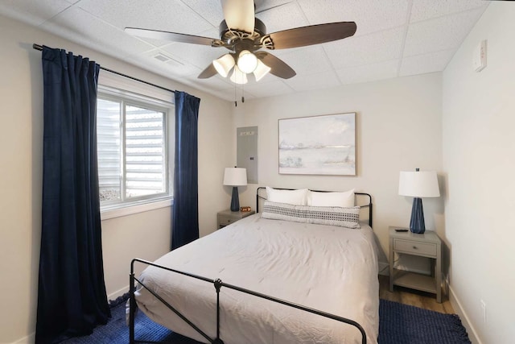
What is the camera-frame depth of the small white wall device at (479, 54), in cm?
166.9
